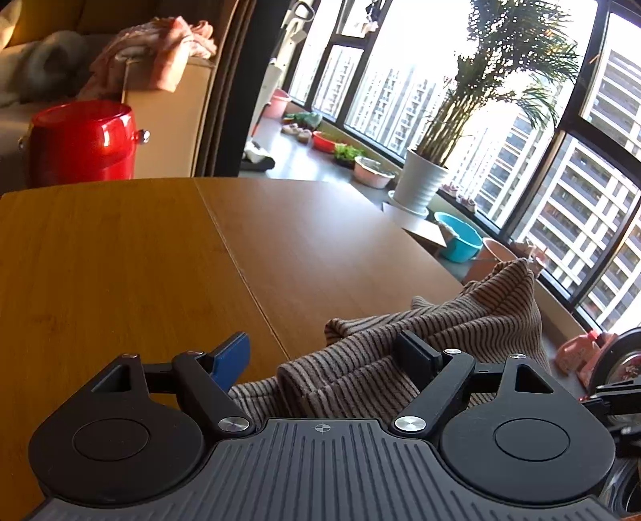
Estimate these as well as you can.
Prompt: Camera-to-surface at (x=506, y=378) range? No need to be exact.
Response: 73 millimetres

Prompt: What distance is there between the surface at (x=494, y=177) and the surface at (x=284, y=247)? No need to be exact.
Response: 2035 millimetres

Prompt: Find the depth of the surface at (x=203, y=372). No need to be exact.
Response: 84 millimetres

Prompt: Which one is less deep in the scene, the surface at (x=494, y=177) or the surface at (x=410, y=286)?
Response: The surface at (x=410, y=286)

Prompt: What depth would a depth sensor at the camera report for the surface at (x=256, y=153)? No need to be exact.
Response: 1744 millimetres

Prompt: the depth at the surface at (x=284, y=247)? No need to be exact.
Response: 299 millimetres

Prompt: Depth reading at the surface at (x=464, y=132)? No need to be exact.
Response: 1820 millimetres

